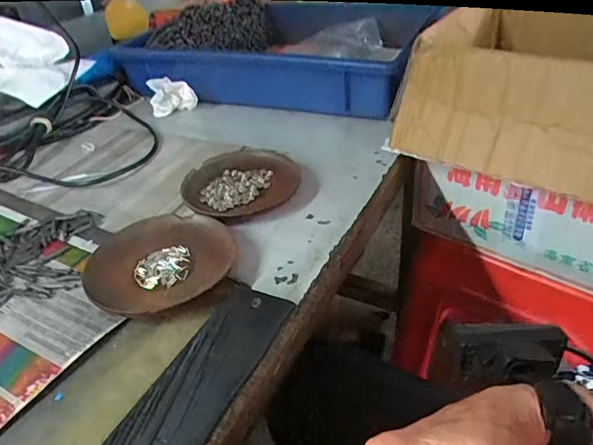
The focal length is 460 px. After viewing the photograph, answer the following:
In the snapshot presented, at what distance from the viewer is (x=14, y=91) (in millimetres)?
558

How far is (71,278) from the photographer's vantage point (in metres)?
0.371

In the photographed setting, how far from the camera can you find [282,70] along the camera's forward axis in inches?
22.64

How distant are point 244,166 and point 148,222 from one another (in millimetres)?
124

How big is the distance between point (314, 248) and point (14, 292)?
0.795ft

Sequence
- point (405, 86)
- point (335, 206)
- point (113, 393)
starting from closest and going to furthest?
1. point (113, 393)
2. point (335, 206)
3. point (405, 86)

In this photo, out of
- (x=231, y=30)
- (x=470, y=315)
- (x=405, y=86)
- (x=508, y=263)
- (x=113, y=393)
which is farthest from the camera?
(x=231, y=30)

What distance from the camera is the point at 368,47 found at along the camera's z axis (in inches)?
28.20

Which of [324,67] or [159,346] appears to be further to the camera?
[324,67]

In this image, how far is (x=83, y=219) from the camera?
0.440m

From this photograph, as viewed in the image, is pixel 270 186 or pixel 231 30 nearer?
pixel 270 186

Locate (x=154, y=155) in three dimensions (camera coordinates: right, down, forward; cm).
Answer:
(-16.5, -7.8, 53.7)

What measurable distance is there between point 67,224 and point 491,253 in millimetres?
458

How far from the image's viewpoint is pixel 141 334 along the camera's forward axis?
1.047ft

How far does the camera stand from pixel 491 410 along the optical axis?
0.227 meters

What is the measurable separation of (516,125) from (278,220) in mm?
225

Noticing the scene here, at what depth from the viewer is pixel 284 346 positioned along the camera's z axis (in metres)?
0.324

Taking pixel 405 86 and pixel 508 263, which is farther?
pixel 508 263

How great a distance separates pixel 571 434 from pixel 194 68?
0.588 metres

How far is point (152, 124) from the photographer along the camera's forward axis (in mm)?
610

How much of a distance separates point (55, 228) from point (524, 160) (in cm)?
43.3

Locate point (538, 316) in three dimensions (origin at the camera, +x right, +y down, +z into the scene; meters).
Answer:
(0.284, 0.111, 0.540)

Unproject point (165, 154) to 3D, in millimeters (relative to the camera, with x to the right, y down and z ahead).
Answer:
(-154, -80, 540)
